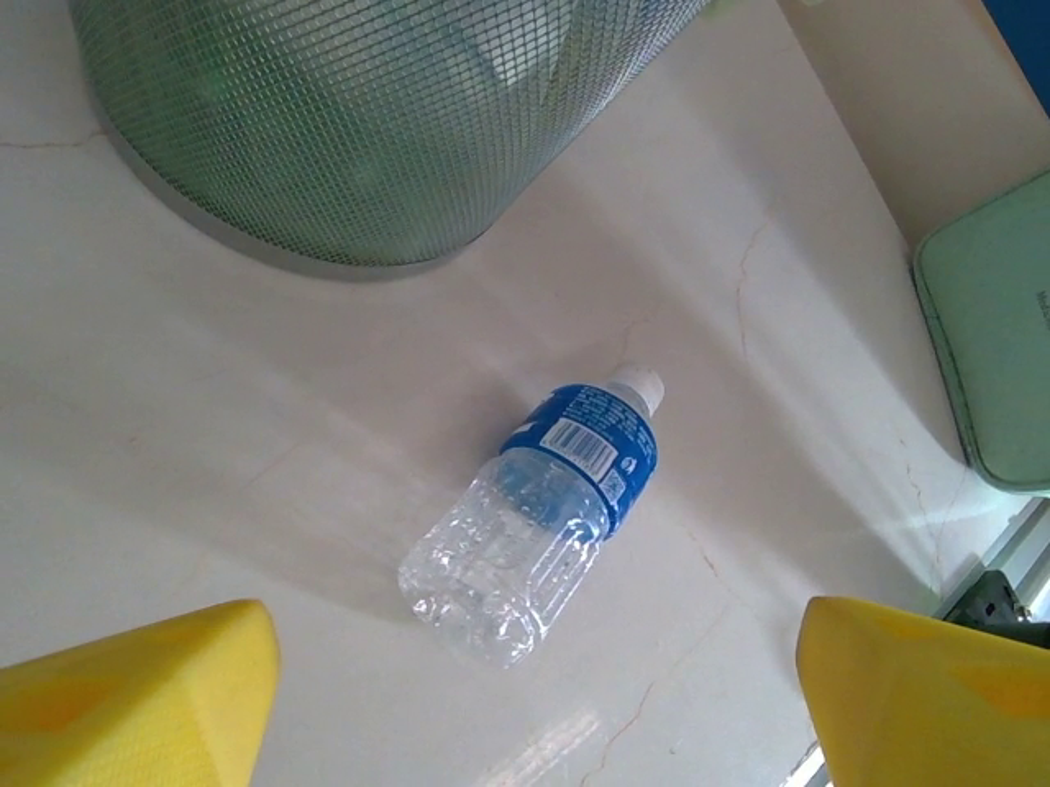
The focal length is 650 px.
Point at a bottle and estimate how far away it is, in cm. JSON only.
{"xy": [489, 577], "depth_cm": 24.9}
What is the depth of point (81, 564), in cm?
22.2
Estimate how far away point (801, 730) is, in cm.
36.1
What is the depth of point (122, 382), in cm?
24.7
